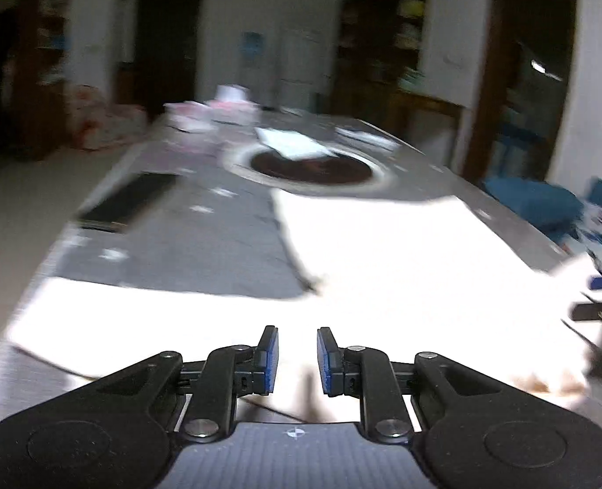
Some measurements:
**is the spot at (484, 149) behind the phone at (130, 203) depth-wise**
Yes.

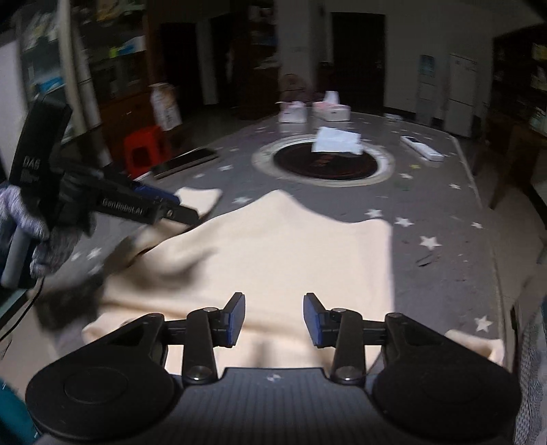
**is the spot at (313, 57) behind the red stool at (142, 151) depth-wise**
Yes.

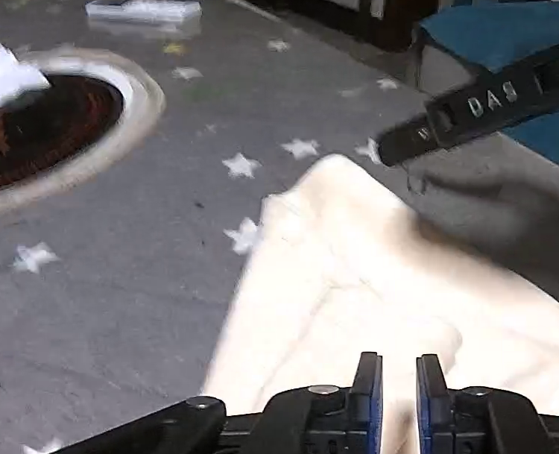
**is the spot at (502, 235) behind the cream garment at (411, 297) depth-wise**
Yes.

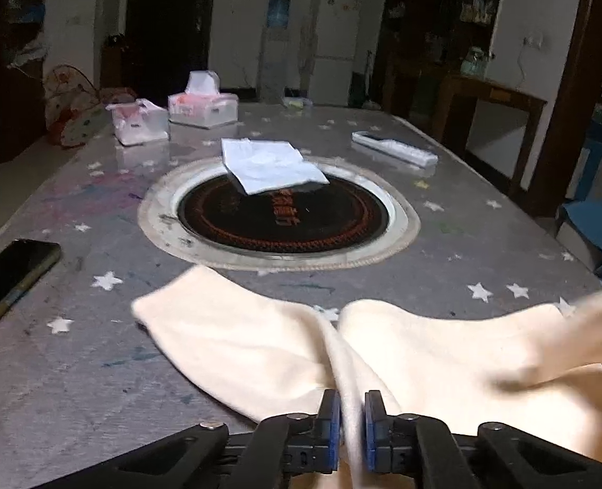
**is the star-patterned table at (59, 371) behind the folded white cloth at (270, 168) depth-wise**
No.

